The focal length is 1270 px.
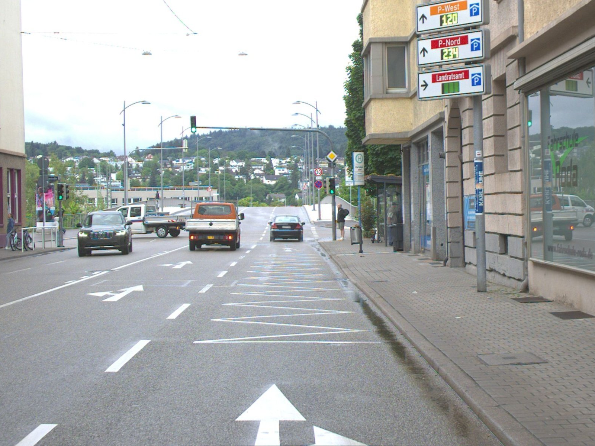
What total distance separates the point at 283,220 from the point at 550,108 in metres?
45.9

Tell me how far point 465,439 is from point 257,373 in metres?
3.91

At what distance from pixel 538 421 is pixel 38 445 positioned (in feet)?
11.7

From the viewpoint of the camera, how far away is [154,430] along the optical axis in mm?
9319

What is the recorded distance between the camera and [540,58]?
19.7 meters

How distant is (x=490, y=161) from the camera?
81.3 feet

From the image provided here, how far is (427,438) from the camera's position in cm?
921

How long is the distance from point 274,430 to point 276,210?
55224mm

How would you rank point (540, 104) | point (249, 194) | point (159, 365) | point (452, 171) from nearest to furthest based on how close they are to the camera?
point (159, 365), point (540, 104), point (452, 171), point (249, 194)

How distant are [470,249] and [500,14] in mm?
7881

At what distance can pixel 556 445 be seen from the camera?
8.39m

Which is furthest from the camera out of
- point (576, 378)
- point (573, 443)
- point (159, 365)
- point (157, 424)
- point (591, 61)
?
point (591, 61)

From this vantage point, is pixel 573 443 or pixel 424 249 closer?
pixel 573 443

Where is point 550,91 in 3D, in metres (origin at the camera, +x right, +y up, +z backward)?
(3.70, 1.91, -18.61)

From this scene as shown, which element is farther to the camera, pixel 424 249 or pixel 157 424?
pixel 424 249

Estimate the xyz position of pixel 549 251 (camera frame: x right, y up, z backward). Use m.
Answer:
(3.77, -0.42, -19.05)

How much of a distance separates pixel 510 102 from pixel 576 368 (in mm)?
11694

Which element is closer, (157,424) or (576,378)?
(157,424)

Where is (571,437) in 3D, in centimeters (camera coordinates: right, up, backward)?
(186, -145, -864)

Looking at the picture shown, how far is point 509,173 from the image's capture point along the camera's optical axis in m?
23.2

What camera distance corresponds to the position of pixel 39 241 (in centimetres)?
5508

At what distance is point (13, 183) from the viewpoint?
58653mm

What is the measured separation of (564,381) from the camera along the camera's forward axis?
36.5 ft
